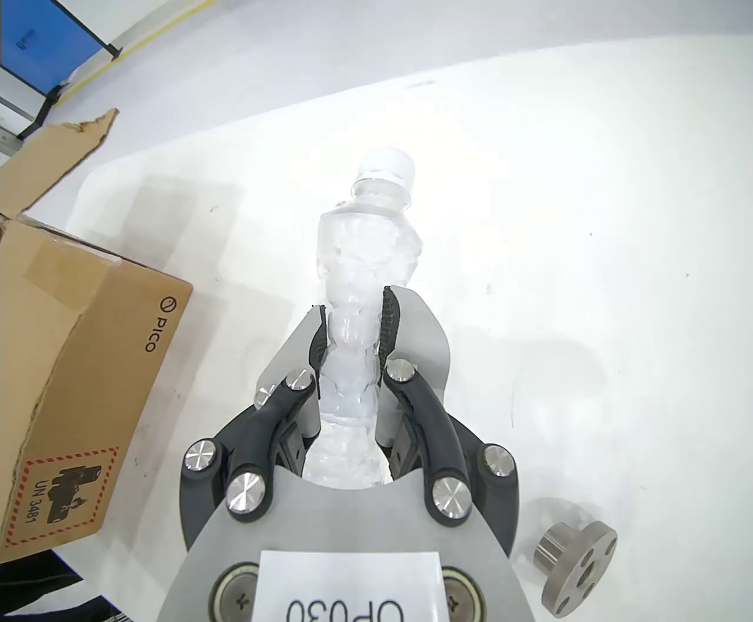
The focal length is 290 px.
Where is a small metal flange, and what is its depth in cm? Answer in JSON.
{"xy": [575, 558], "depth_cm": 12.8}
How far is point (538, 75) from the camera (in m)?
0.232
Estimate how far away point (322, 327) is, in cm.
11.2
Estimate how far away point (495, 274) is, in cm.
21.3
